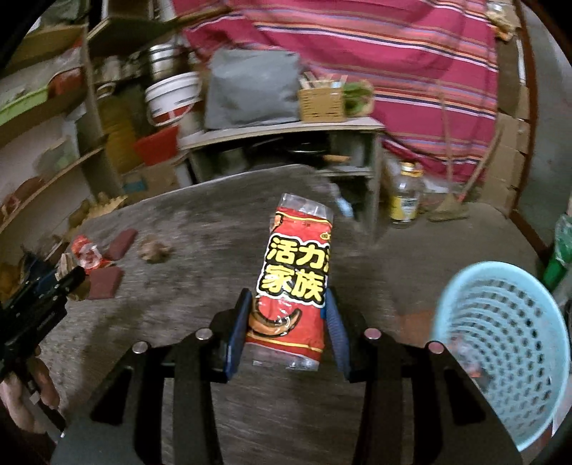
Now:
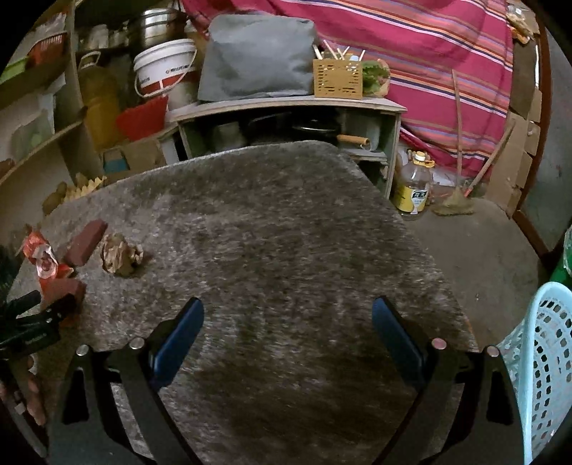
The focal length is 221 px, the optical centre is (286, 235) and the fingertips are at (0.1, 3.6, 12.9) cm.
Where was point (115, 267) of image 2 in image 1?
[149, 255]
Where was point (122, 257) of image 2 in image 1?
[154, 248]
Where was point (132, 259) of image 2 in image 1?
[161, 250]
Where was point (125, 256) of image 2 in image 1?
[156, 248]
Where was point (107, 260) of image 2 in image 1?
[142, 251]
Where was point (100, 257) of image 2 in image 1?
[138, 249]
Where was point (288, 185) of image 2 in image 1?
[268, 201]
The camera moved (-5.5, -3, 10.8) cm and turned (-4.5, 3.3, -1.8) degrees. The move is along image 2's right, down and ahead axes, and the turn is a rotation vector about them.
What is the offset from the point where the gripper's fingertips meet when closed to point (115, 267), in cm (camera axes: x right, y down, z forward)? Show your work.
Same point in image 1: (149, 255)
Lens distortion: too large to triangulate
Estimated depth ~ 16.8 cm
Right of the camera ~ -16.9 cm
Down from the camera ~ 3.1 cm
From the fingertips = (right, down, depth) - fingertips = (-16.9, 3.1, 16.8) - (0.1, 3.6, 12.9) = (-17.0, -0.5, 3.9) cm
Would closing now pinch that exact spot? no
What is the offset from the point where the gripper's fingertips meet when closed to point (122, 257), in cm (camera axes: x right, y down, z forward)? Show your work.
Same point in image 1: (154, 248)
Lens distortion: too large to triangulate
Estimated depth ~ 16.9 cm
Right of the camera ~ -15.8 cm
Down from the camera ~ 2.1 cm
From the fingertips = (right, down, depth) - fingertips = (-15.8, 2.1, 16.9) - (0.1, 3.6, 12.9) = (-15.9, -1.5, 4.0) cm
Would closing now pinch that exact spot? no
